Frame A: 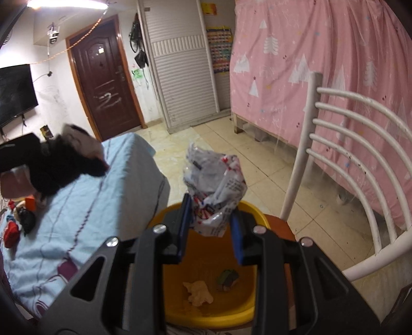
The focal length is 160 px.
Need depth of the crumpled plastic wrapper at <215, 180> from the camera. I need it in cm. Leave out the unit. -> 11
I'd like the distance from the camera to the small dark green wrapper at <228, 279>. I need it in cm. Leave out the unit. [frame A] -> 32
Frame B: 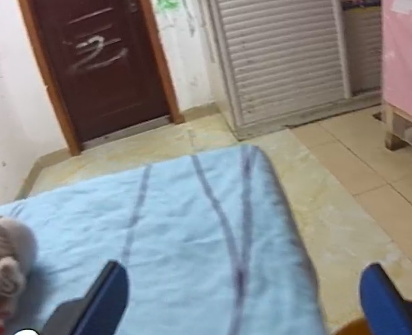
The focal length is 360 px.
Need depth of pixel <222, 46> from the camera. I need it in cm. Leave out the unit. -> 185
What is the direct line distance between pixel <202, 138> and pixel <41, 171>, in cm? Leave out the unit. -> 126
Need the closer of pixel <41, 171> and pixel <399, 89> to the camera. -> pixel <399, 89>
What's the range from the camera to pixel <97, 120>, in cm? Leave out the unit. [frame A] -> 202
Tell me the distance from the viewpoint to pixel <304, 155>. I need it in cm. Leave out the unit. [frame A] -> 32
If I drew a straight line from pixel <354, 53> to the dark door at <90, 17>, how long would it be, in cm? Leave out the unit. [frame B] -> 178
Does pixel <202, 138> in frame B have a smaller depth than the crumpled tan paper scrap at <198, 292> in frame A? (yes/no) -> No
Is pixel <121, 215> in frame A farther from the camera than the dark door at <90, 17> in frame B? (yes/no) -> No
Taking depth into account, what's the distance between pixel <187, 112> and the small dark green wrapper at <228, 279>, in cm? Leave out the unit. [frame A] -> 195
